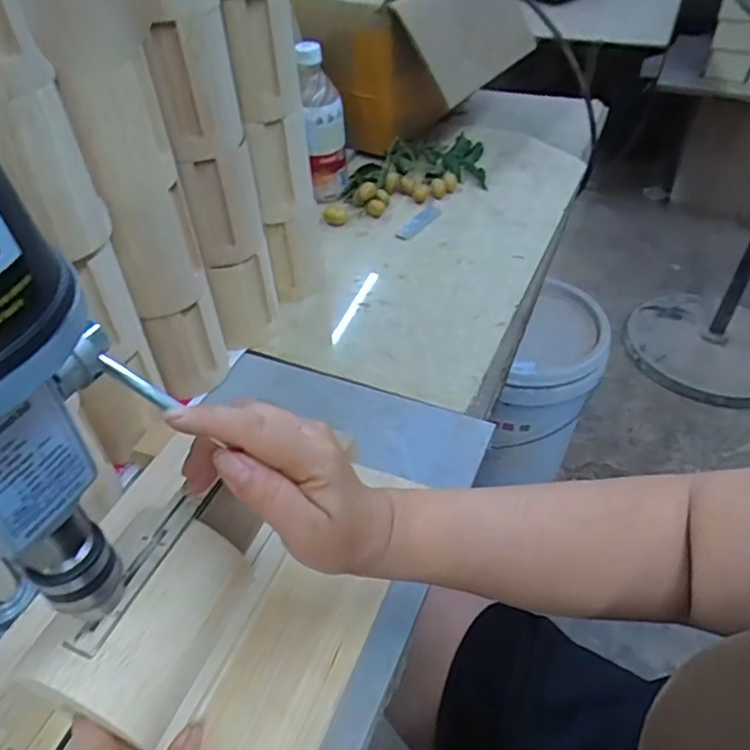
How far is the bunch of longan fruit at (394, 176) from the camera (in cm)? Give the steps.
Edges: (323, 212), (484, 169)
Physical size ≈ 22.3 cm
Apparent size = √((484 − 323)² + (212 − 169)²) = 167 px
Focal length ≈ 610 px
Distance = focal length × physical size / apparent size = 610 × 22.3 / 167 = 81.5 cm
